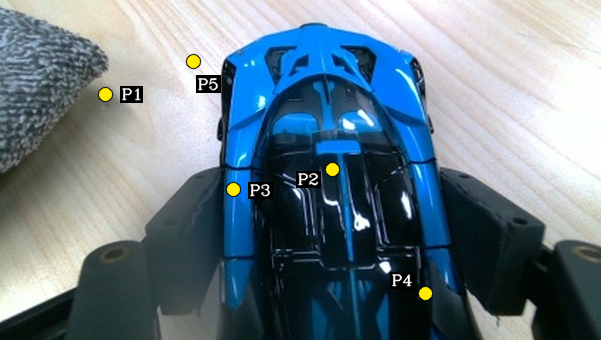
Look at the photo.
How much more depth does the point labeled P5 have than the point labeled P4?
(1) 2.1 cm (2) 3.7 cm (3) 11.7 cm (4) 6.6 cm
(4) 6.6 cm
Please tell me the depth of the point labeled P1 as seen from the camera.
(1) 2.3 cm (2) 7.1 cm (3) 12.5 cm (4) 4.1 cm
(3) 12.5 cm
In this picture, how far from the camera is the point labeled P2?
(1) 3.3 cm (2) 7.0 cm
(2) 7.0 cm
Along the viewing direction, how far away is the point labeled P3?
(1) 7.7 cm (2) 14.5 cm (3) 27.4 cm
(1) 7.7 cm
